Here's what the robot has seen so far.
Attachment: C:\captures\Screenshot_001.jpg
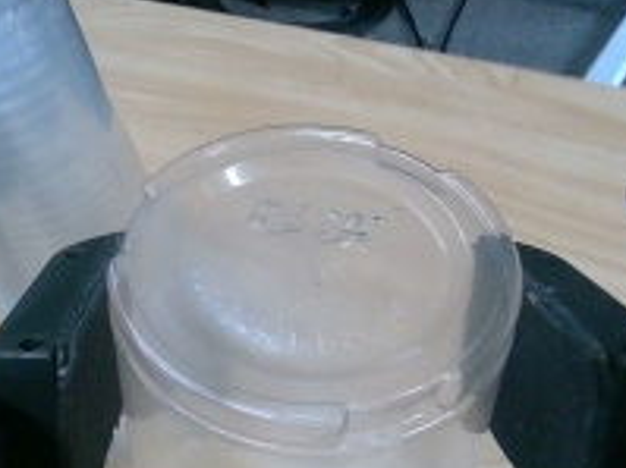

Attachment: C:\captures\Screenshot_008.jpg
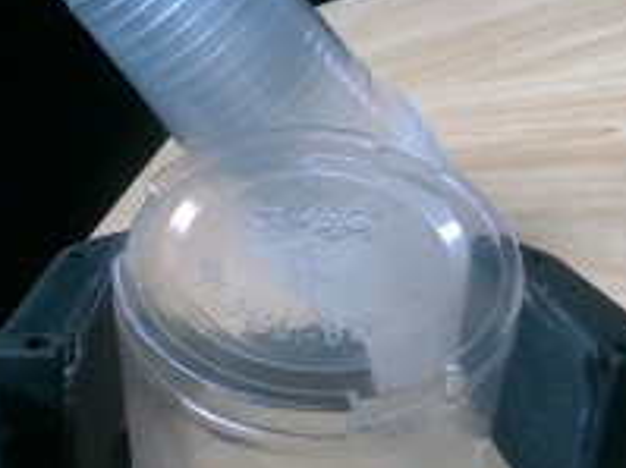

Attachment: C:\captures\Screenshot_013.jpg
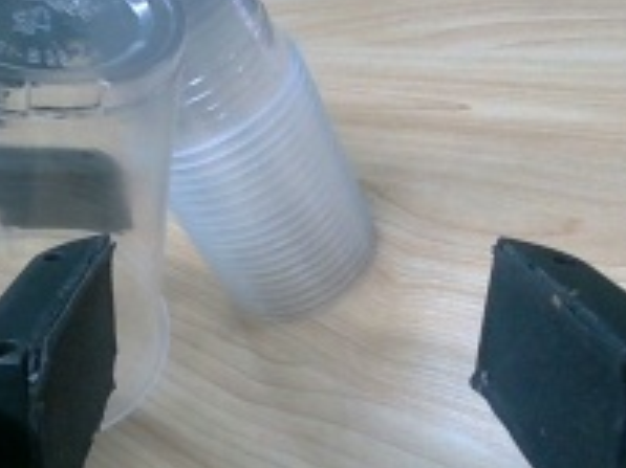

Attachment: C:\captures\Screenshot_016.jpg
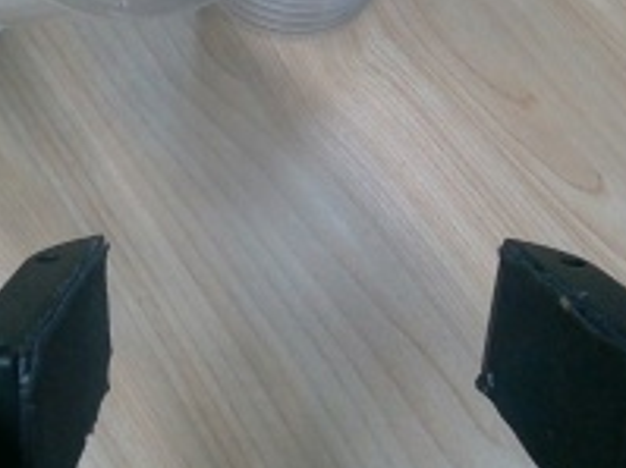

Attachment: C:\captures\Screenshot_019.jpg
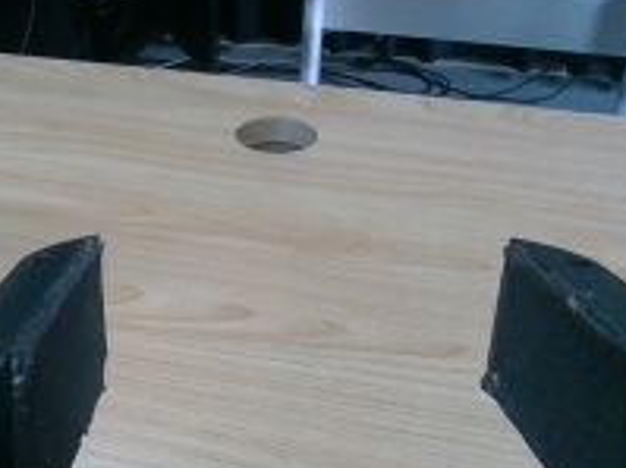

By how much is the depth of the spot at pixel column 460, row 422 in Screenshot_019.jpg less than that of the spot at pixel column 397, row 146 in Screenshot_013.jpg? 94 mm.
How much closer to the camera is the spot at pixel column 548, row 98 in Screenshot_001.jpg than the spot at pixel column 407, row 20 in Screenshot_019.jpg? 1258 mm.
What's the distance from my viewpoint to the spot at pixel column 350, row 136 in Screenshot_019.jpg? About 420 mm.
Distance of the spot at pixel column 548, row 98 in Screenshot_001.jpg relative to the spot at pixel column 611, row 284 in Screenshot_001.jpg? About 143 mm.
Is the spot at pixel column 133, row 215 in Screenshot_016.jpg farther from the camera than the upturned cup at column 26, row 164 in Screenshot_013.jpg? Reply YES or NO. YES.
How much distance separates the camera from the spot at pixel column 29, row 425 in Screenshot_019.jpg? About 69 mm.
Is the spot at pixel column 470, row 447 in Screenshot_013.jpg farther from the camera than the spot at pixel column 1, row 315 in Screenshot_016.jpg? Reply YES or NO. YES.
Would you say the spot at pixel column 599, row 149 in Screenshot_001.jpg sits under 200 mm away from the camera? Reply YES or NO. NO.
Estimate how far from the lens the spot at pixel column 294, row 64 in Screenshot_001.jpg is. About 474 mm.
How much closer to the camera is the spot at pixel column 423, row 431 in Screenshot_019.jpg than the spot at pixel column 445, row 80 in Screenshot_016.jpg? 37 mm.
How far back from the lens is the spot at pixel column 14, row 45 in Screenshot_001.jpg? About 164 mm.
